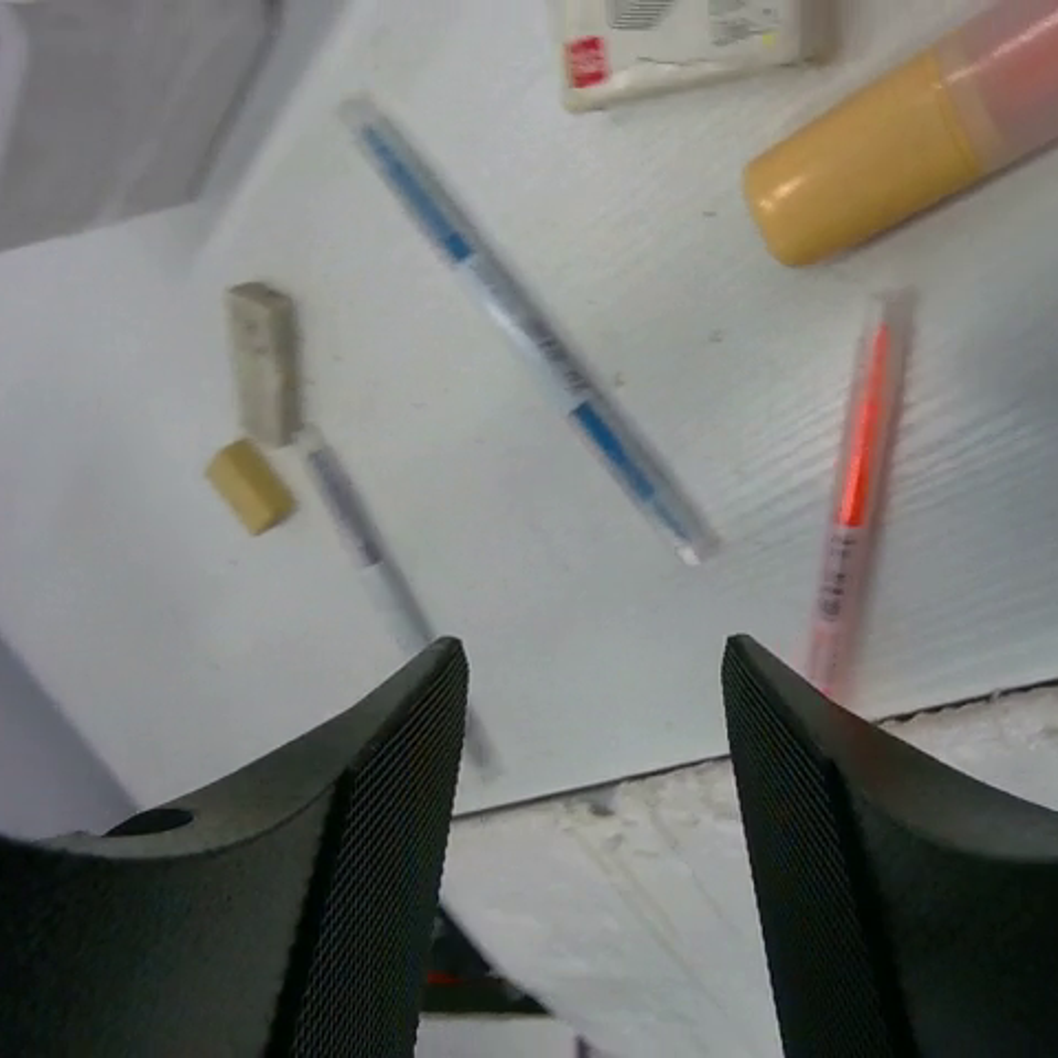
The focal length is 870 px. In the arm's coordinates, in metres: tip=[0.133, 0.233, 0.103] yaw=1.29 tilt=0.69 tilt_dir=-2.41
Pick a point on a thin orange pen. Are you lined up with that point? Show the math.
Thin orange pen: at (878, 380)
Spot straight below the gripper: (818, 454)
Error right in the image ≈ 0.012 m
Error up in the image ≈ 0.021 m
Image right, in the arm's axes = (cos(yaw), sin(yaw)) = (cos(1.29), sin(1.29)) = (0.277, 0.961)
Image up, in the arm's axes = (-sin(yaw), cos(yaw)) = (-0.961, 0.277)
Move = error right × image right + error up × image up = 0.012 × (0.277, 0.961) + 0.021 × (-0.961, 0.277) = (-0.017, 0.017) m
Target = tip + move = (0.133, 0.233) + (-0.017, 0.017) = (0.116, 0.250) m
Length of the move = √((-0.017)² + 0.017²) = 0.024 m
Lined up (within 0.02 m)? 0.024 ≥ 0.02, so no
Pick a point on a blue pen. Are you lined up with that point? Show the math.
Blue pen: at (393, 155)
Spot straight below the gripper: (818, 454)
Error right in the image ≈ -0.137 m
Error up in the image ≈ 0.060 m
Image right, in the arm's axes = (cos(yaw), sin(yaw)) = (cos(1.29), sin(1.29)) = (0.277, 0.961)
Image up, in the arm's axes = (-sin(yaw), cos(yaw)) = (-0.961, 0.277)
Move = error right × image right + error up × image up = -0.137 × (0.277, 0.961) + 0.060 × (-0.961, 0.277) = (-0.096, -0.115) m
Target = tip + move = (0.133, 0.233) + (-0.096, -0.115) = (0.037, 0.118) m
Length of the move = √((-0.096)² + (-0.115)²) = 0.150 m
Lined up (within 0.02 m)? 0.150 ≥ 0.02, so no
